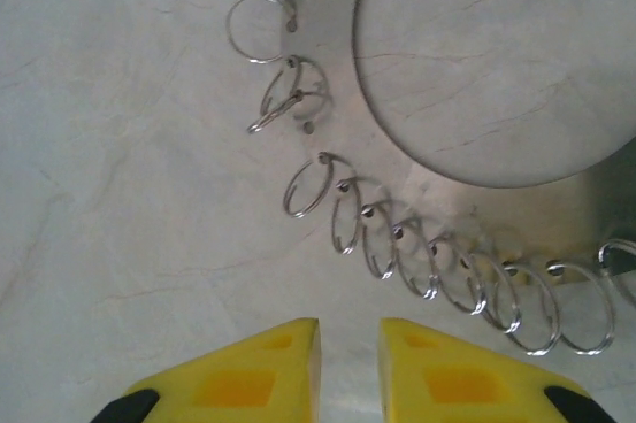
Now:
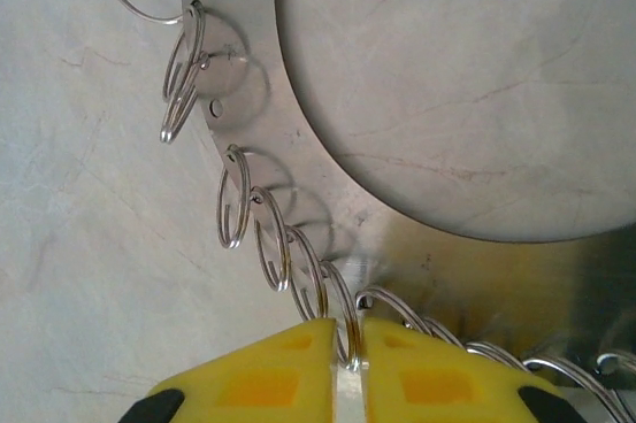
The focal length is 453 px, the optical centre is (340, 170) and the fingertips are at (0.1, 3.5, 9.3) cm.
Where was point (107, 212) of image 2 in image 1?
[180, 128]
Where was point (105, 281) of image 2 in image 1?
[170, 189]
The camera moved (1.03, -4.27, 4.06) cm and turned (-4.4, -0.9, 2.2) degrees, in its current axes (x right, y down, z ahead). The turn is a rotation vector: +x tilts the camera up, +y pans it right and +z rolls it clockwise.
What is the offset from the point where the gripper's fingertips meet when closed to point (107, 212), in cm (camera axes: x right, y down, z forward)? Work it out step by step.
In image 1: (180, 128)
Lens distortion: small
Without the rotation = (180, 128) rotated by (4.4, 0.9, -2.2) degrees = (184, 99)
Parallax in y = 99 − 212 = -113 px
Pixels from centre = 99 − 170 = -71 px
Depth = (focal length × move down − pixels from centre × move ahead) / parallax = (453 × (-4.27) − (-71) × 4.06) / (-113) = (-1934.31 − (-288.26)) / (-113) = -1646.05 / (-113) = 14.6 cm
Right of the camera = (x − centre x) × depth / focal length = (107 − 340) × 14.6 / 453 = -7.5 cm
Down from the camera = (y − centre y) × depth / focal length = (212 − 170) × 14.6 / 453 = 1.4 cm
From the fingertips = (right, down, depth) − fingertips = (-7.5, 1.4, 14.6) − (0.1, 3.5, 9.3) = (-7.6, -2.1, 5.3) cm
If I closed now, would that point be between the fingertips? no
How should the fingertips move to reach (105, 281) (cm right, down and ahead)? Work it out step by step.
In image 1: (170, 189)
Lens distortion: small
Without the rotation = (170, 189) rotated by (4.4, 0.9, -2.2) degrees = (178, 161)
Parallax in y = 161 − 281 = -120 px
Pixels from centre = 161 − 170 = -9 px
Depth = (focal length × move down − pixels from centre × move ahead) / parallax = (453 × (-4.27) − (-9) × 4.06) / (-120) = (-1934.31 − (-36.54)) / (-120) = -1897.77 / (-120) = 15.8 cm
Right of the camera = (x − centre x) × depth / focal length = (105 − 340) × 15.8 / 453 = -8.2 cm
Down from the camera = (y − centre y) × depth / focal length = (281 − 170) × 15.8 / 453 = 3.9 cm
From the fingertips = (right, down, depth) − fingertips = (-8.2, 3.9, 15.8) − (0.1, 3.5, 9.3) = (-8.3, 0.4, 6.5) cm
If I closed now, would that point be between the fingertips? no
